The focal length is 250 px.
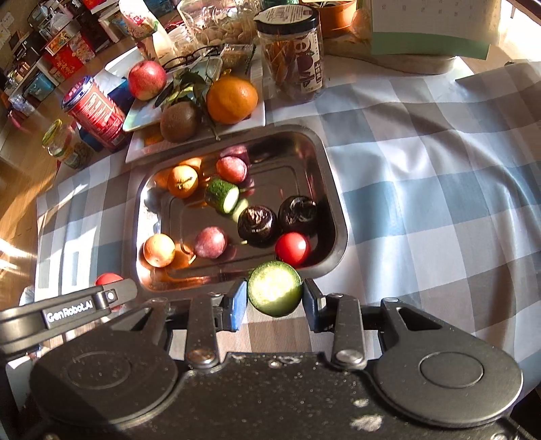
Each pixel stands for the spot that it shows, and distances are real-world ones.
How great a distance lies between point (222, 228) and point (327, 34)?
0.36 m

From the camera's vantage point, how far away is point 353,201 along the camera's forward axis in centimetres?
27.6

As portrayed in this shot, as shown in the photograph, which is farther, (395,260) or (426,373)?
(395,260)

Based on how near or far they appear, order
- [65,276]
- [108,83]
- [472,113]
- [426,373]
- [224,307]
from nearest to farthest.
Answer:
1. [426,373]
2. [224,307]
3. [472,113]
4. [65,276]
5. [108,83]

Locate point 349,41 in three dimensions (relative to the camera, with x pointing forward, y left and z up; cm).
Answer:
(33.6, -12.2, 30.7)

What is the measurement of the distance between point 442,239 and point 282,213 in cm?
18.3

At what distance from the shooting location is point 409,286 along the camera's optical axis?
0.23 metres

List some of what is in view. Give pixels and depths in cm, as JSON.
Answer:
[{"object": "white plate", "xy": [257, 117], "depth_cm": 32.5}, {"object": "apple", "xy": [147, 80], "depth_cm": 35.1}, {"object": "cucumber chunk", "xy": [221, 195], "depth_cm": 27.8}, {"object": "kiwi", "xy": [179, 121], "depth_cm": 30.1}, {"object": "big orange", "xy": [232, 99], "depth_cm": 28.3}]

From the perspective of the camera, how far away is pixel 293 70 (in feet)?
0.96

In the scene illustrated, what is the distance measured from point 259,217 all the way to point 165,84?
0.34 m

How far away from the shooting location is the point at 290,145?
0.30m

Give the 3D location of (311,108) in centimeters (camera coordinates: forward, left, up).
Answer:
(33.8, -5.0, 16.4)

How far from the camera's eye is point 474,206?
0.788 ft

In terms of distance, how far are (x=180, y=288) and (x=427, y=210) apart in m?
0.29

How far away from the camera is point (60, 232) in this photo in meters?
0.38

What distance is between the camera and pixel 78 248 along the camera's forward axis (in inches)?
13.88

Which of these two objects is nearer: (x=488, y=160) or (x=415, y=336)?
(x=415, y=336)

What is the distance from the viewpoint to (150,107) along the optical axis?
0.39 m
